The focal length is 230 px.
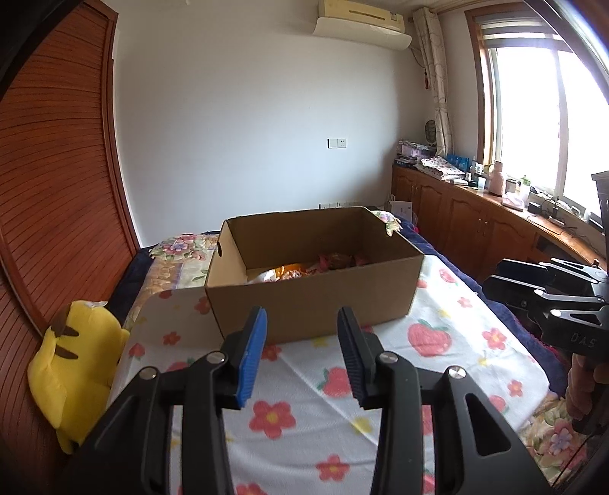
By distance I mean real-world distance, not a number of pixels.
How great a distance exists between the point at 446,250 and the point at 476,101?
1.274 meters

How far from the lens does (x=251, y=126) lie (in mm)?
1655

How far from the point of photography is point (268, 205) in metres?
2.017

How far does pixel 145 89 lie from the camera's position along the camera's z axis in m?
1.232

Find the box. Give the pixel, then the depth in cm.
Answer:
(312, 301), 29.6 cm

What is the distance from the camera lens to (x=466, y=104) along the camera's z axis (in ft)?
4.191

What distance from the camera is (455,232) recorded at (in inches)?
56.09

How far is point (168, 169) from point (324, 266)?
1.819 meters

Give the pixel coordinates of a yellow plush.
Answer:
(72, 362)

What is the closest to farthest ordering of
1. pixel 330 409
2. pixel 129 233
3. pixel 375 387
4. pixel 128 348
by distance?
pixel 375 387 < pixel 330 409 < pixel 128 348 < pixel 129 233

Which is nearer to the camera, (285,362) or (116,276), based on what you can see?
(285,362)

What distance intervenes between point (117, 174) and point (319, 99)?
5.977ft

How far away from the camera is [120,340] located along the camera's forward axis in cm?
42.2

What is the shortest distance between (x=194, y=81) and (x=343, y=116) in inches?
50.86

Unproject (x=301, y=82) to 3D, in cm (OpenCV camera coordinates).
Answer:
(-1.3, -138.9, 154.3)

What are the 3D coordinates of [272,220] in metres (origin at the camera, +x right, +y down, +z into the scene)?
(-0.062, -0.067, 0.475)

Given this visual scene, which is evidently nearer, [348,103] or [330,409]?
[330,409]

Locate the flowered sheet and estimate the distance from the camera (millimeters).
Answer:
(426, 358), 283 millimeters

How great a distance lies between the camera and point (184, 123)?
150.1 centimetres

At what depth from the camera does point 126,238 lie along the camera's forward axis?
2.886 feet
